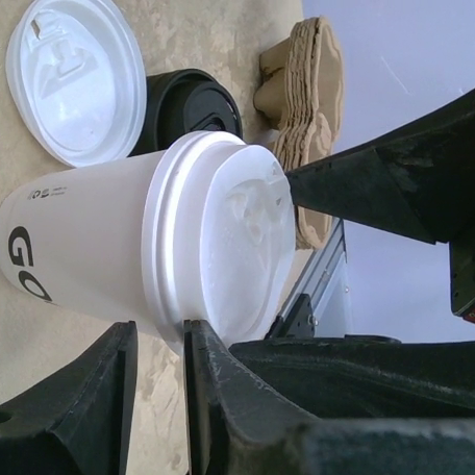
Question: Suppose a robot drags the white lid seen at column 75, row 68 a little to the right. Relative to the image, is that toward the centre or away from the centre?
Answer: toward the centre

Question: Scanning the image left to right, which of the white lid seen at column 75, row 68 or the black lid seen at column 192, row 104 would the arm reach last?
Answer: the black lid

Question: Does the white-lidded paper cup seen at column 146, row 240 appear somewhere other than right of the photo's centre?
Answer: yes

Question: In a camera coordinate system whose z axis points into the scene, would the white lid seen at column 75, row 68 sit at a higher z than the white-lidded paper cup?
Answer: yes

